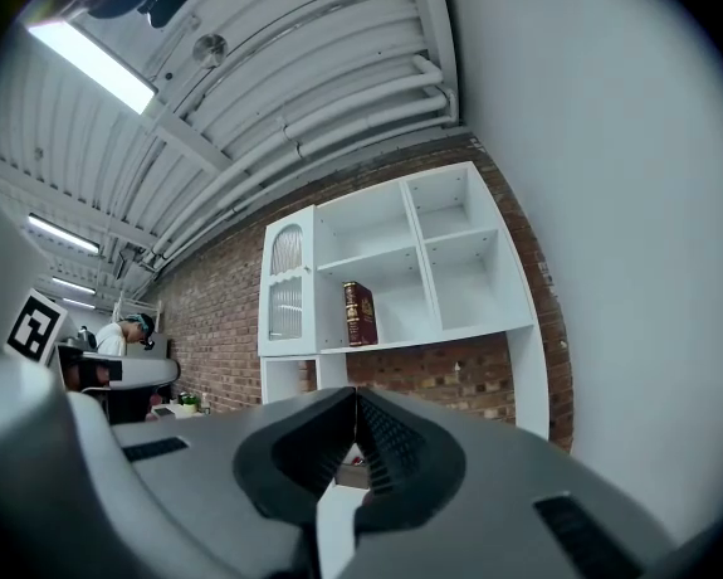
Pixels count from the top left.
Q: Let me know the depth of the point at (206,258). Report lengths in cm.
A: ~173.5cm
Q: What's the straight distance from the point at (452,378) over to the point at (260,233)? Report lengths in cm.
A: ~164.3cm
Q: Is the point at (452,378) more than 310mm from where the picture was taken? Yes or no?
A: yes
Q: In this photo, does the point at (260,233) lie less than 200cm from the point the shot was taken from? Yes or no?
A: yes
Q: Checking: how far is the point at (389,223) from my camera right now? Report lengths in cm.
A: ~94.3cm
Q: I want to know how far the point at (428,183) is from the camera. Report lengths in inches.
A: ~28.0in
